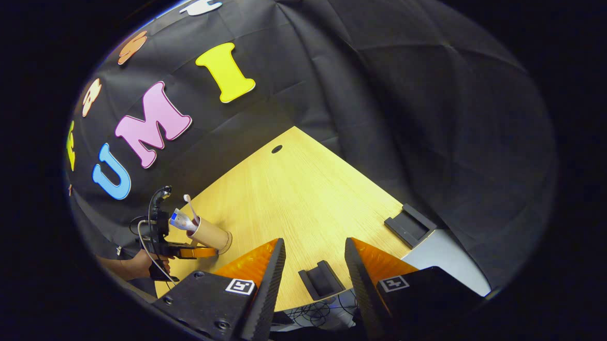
Input: What depth does the camera see the point at column 273, row 105 at? In inches, please. Roughly is fine.
Output: 26
Input: Between the point at column 284, row 174 and the desk near column 300, row 195, which is at greater depth?
Output: point at column 284, row 174
Input: Which is the far one, the point at column 385, row 125 or the point at column 345, row 122?
Output: point at column 345, row 122
Input: What distance separates the point at column 225, row 195 from the camera? In inches, please. Roughly is fine.
Output: 23
Input: What is the distance between the point at column 284, row 174 and the desk near column 300, row 195, measured point to point? In inches, please. Roughly is fine.
Output: 5
Input: Camera-to-point at column 427, row 75 range? In inches, please. Roughly is fine.
Output: 11
Input: How far from the camera would you say the point at column 344, row 127 is? In inches, please. Roughly is fine.
Output: 28
Input: Estimate how far the point at column 225, row 195 lies from the point at column 385, row 125 in the physical scene. In inches, please. Roughly is fine.
Output: 28
